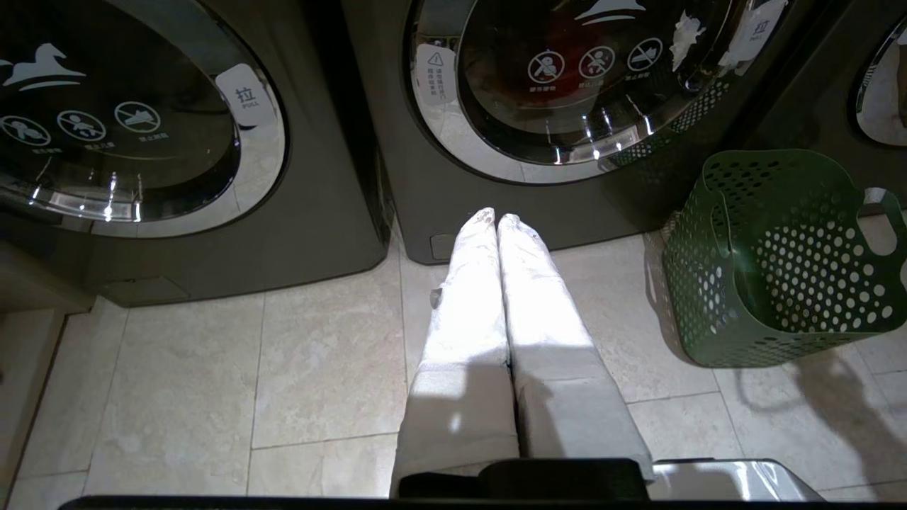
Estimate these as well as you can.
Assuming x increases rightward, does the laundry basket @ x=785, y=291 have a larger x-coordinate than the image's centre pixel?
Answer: yes
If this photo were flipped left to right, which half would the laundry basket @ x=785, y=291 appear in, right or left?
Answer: left
